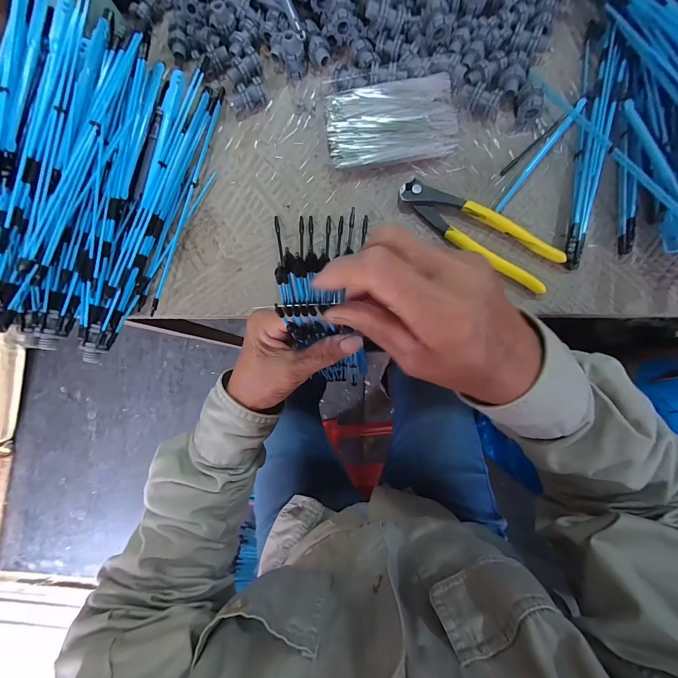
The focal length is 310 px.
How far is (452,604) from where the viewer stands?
207 millimetres

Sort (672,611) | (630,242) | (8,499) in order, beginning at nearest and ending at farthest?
(672,611), (630,242), (8,499)

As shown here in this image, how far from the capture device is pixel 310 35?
1.106 feet

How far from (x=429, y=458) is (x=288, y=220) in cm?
39.1

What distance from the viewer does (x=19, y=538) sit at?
41.19 inches

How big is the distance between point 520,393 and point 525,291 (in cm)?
17.2

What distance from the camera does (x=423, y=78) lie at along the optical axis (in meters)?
0.320

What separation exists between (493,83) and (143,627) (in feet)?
1.811

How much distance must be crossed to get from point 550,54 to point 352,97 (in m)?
0.210

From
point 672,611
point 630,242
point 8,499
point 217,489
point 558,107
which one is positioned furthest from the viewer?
point 8,499

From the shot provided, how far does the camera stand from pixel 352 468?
0.630 meters

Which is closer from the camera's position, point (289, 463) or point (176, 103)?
point (176, 103)

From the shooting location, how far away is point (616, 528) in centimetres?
20.4

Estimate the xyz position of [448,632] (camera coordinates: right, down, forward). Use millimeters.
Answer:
(67, 180, 193)

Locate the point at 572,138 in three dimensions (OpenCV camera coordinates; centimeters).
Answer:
(23.5, -20.3, 31.7)

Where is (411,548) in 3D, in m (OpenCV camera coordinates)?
(0.067, 0.196, 0.293)

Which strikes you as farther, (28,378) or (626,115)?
(28,378)

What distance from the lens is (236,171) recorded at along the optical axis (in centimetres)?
34.7

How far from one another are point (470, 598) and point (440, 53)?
18.70 inches

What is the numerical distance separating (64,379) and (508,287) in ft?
4.602

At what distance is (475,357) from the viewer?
14.7 cm

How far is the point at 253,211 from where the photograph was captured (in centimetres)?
33.9
